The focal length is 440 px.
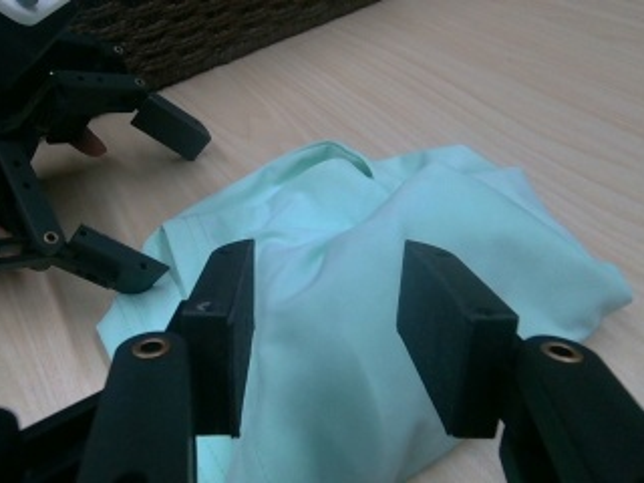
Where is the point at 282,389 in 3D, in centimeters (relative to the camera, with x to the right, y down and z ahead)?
(-1.2, 4.4, 12.9)

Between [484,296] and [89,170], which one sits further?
[89,170]

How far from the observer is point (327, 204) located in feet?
0.690

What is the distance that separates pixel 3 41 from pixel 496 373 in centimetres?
18.1

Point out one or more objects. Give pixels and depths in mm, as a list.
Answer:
- cloth (383, 280): 141 mm

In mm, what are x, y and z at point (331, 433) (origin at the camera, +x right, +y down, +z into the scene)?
(2, 53, 122)

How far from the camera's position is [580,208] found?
21.9 cm

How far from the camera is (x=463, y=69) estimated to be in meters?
0.304

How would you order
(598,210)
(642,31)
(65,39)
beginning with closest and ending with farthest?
(65,39), (598,210), (642,31)

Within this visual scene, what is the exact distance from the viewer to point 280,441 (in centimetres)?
12.0

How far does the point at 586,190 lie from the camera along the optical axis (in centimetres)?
22.6

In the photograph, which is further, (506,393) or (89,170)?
(89,170)

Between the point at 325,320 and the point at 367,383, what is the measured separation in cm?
2.2

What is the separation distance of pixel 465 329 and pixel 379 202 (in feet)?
0.448

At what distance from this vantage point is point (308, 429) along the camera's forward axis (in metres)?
0.122

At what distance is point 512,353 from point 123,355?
0.061m

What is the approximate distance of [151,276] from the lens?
0.187 meters

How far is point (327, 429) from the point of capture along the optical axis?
122 millimetres
